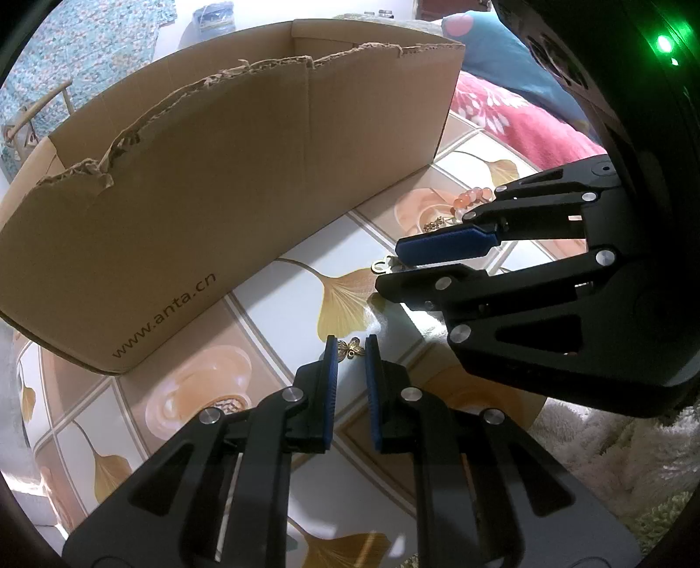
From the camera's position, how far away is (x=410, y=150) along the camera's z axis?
0.18 metres

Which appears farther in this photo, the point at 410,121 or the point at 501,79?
the point at 501,79

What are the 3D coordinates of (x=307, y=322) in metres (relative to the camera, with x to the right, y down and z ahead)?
(-0.023, 0.023, 0.136)

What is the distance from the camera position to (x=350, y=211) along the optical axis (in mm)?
178

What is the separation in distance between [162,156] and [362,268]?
0.12 m

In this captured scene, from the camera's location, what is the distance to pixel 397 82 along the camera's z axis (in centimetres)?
11.4

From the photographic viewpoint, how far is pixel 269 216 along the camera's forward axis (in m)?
0.13

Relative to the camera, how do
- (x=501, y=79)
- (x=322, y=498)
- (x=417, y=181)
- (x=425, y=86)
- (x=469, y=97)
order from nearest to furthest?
(x=322, y=498) < (x=425, y=86) < (x=417, y=181) < (x=469, y=97) < (x=501, y=79)

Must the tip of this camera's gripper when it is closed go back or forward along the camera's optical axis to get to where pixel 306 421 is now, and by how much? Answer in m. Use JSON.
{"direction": "back", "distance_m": 0.059}

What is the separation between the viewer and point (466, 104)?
0.29 meters

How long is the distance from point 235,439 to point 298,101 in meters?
0.12

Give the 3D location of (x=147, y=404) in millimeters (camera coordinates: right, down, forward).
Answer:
(-113, 70, 103)

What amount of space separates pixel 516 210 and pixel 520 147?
9.90 inches

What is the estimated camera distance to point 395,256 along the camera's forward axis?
0.526 ft

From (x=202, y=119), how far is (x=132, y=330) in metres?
0.10

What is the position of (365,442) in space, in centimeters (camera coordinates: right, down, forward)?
(0.6, 7.4, 10.5)

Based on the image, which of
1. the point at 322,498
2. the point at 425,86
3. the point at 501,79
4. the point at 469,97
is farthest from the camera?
the point at 501,79

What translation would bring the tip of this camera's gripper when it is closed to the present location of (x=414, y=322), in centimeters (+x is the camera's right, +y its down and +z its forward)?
(3.3, -1.1, 0.7)

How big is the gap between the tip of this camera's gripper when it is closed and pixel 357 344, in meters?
0.004

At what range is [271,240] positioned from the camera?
0.14 m

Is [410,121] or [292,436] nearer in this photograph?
[292,436]

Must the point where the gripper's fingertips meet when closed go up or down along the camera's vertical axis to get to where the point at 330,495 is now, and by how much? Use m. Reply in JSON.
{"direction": "down", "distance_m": 0.062}

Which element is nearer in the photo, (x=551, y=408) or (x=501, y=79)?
(x=551, y=408)

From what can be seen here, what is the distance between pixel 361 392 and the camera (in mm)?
118

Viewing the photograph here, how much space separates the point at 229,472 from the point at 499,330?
0.09 meters

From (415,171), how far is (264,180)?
0.14m

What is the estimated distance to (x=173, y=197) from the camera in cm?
7.8
